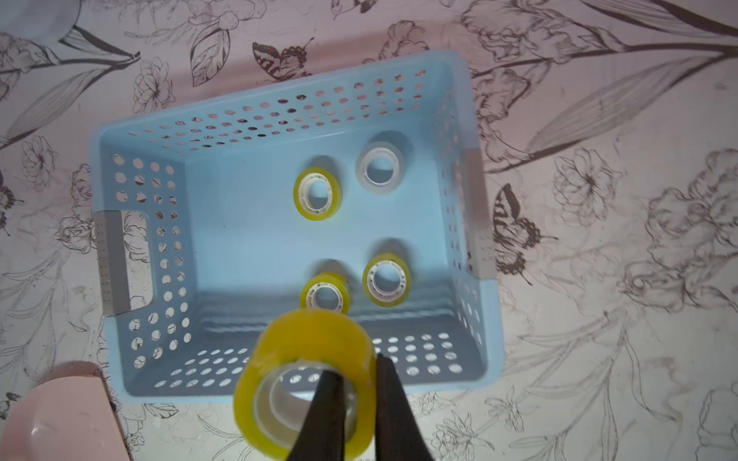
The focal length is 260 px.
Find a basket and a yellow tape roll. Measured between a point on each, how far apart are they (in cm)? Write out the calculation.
Basket: at (201, 165), depth ≈ 28.5 cm
Yellow tape roll: at (313, 175), depth ≈ 25.0 cm
Offset in the image plane ≈ 13.2 cm
Depth offset = 28.5 - 25.0 = 3.5 cm
Distance = sqrt(offset in the image plane^2 + depth offset^2) = sqrt(13.2^2 + 3.5^2) = 13.7 cm
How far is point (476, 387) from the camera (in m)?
0.168
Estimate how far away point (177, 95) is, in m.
0.295
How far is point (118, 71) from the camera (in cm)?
30.6
